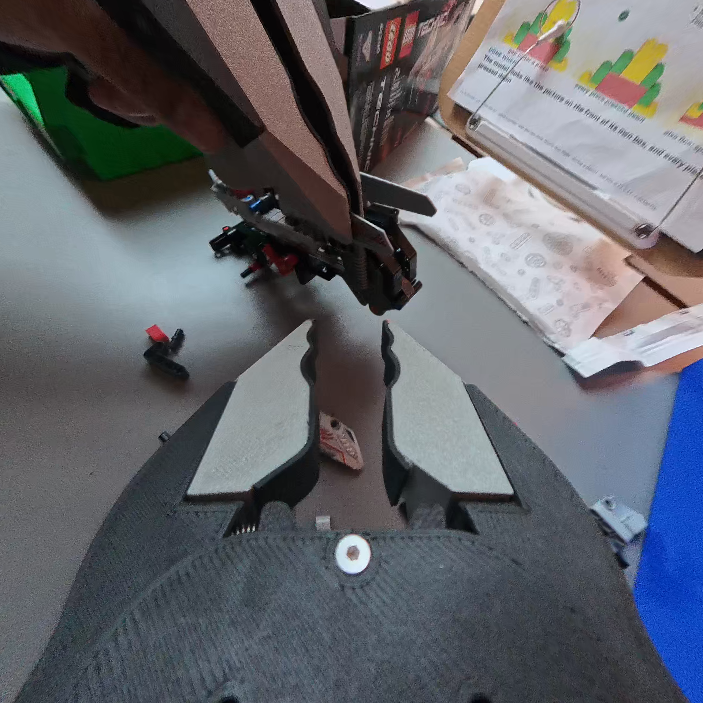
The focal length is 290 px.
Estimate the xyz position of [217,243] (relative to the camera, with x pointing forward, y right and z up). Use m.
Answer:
(0.255, -0.116, 0.093)

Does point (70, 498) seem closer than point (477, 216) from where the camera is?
Yes

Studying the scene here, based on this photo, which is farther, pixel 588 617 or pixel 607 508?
pixel 607 508

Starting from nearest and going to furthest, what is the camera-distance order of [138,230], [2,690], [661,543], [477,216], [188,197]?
[2,690]
[661,543]
[138,230]
[188,197]
[477,216]

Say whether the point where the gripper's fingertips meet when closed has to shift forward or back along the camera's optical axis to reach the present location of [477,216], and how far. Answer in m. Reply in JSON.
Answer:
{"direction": "forward", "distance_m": 0.178}

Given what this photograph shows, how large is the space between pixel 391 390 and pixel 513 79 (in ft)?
1.234

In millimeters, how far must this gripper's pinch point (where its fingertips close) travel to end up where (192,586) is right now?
121

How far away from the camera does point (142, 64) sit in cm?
8.7

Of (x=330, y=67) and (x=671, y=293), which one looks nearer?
(x=330, y=67)

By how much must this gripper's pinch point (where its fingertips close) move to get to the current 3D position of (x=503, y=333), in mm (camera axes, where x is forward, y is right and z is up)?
(119, 141, 3)

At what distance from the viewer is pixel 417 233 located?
0.327m

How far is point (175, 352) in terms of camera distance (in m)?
0.211

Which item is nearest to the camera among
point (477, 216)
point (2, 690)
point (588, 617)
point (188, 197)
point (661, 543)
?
point (588, 617)

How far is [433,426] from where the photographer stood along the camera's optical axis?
7.9 cm

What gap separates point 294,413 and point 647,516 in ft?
0.895

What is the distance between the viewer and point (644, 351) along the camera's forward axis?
0.280 m

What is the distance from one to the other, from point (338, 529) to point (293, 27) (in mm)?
234

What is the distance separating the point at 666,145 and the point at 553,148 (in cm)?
8.2

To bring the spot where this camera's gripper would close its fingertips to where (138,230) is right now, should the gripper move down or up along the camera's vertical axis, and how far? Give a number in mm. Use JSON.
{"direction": "up", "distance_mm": 94}

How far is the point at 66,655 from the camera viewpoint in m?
0.042

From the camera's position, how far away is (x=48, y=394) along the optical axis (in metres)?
0.184

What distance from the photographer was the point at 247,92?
97mm

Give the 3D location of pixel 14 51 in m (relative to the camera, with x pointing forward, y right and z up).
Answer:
(0.120, -0.138, 0.122)

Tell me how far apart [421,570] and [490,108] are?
408mm

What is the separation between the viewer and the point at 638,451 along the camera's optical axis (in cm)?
23.1

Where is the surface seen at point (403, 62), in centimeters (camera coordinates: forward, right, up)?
(30.3, 5.4, 29.7)

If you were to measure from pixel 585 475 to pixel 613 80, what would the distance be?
0.333m
